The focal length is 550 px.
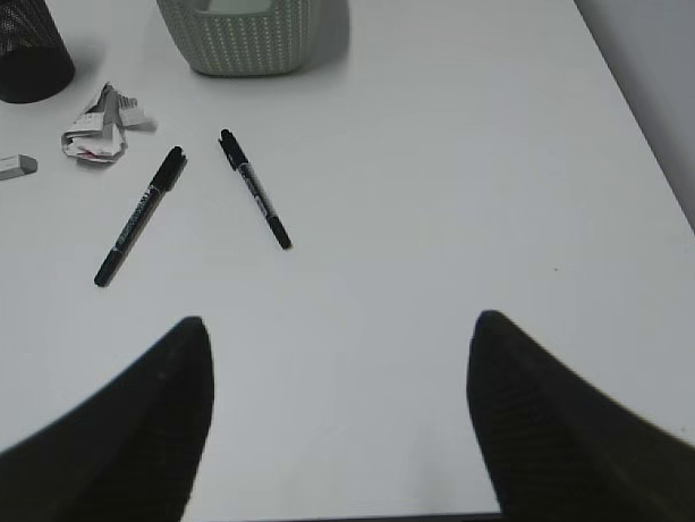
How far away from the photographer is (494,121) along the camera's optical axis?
1.597ft

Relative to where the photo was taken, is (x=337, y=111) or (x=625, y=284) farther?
(x=337, y=111)

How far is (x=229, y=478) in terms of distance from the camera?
1.051ft

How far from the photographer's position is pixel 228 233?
1.382 ft

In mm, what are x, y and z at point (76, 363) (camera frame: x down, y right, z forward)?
(66, -173, 362)

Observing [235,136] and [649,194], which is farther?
[235,136]

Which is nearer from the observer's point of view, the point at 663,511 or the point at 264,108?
the point at 663,511

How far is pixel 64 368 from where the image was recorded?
1.184ft

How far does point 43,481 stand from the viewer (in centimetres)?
6.6

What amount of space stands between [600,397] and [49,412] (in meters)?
0.35

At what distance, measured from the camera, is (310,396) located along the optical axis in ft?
1.14

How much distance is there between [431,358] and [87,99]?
1.292 ft

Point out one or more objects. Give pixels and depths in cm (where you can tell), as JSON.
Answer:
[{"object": "waste paper", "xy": [98, 131], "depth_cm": 46.1}, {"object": "black mesh pen holder", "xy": [24, 41]}, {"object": "green basket", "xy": [240, 28], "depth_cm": 47.4}]

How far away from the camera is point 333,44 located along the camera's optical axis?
55.7cm

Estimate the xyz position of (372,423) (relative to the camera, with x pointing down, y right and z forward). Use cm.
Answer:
(9.7, 1.5, 33.6)

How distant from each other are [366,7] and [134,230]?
354 millimetres

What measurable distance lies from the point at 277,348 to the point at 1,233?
0.24 metres

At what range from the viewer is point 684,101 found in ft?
1.47
